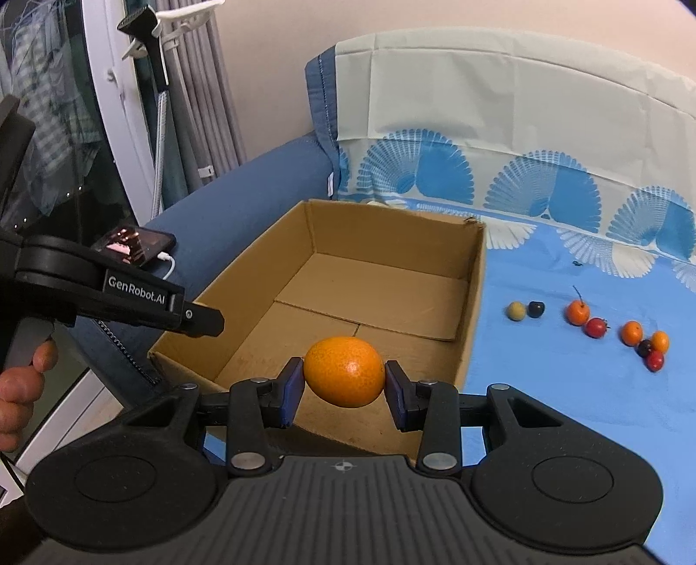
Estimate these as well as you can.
How far is the point at [235, 248] from where the picture was taken? No need to be exact. Use a full sentence. Answer: The point at [235, 248] lies at roughly 47 cm from the camera.
Quick one: depth of the point at [228, 304]? No need to be exact. Use a full sentence. Answer: The camera is separated from the point at [228, 304] by 38 cm.
what is distance of the point at [153, 44] to the camera
No need to be exact. Use a full sentence. Answer: From the lens, the point at [153, 44] is about 53 cm away.
If you measured from the camera, would the point at [460, 58] or the point at [142, 281] be closer? Use a full sentence. Answer: Of the point at [460, 58] and the point at [142, 281], the lower depth value goes to the point at [142, 281].
Can you tell me whether the point at [147, 314] or the point at [416, 30] is closer to the camera? Use a full sentence. Answer: Of the point at [147, 314] and the point at [416, 30], the lower depth value goes to the point at [147, 314].
How far is the point at [416, 30] away from the point at [235, 248]? No need to be exact. Use a full sentence. Answer: Going straight from the point at [416, 30] to the point at [235, 248] covers 59 cm.
What is the Euclidean distance between the point at [460, 58] and the point at [142, 281]? No need to be exact. Use a full sentence. Answer: The distance of the point at [460, 58] from the point at [142, 281] is about 69 cm.
